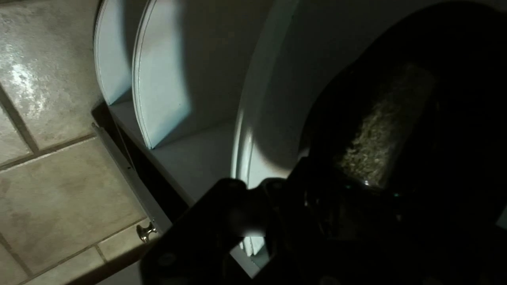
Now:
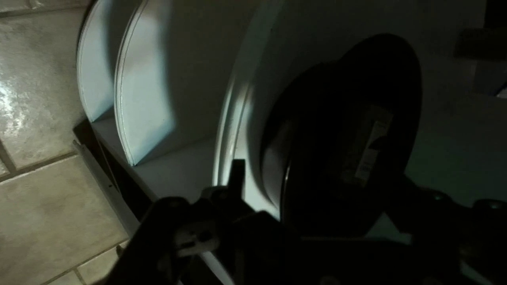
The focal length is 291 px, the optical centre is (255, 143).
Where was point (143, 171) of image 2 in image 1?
[161, 155]
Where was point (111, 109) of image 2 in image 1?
[129, 92]
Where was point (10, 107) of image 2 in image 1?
[31, 90]
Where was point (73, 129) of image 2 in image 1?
[92, 111]
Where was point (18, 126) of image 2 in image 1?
[40, 108]
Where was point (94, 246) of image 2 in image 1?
[113, 225]
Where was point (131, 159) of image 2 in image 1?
[149, 142]
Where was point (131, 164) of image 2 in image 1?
[149, 147]
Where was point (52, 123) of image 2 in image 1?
[72, 106]
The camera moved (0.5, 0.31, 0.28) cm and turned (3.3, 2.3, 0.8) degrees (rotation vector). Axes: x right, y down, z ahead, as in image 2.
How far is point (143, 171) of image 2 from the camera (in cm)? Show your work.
In image 1: (161, 155)
Lens distortion: small
Without the rotation = (161, 155) rotated by (-3.3, -2.3, -0.8) degrees = (148, 174)
Parallax in x = 148 - 143 = 5 px, too small to triangulate
Depth by eye ≈ 43.7 cm
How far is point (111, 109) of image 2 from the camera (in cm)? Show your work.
In image 1: (129, 92)
Lens distortion: small
Without the rotation = (129, 92) rotated by (-3.3, -2.3, -0.8) degrees = (115, 110)
Parallax in x = 115 - 111 = 4 px, too small to triangulate
Depth by eye ≈ 64.6 cm
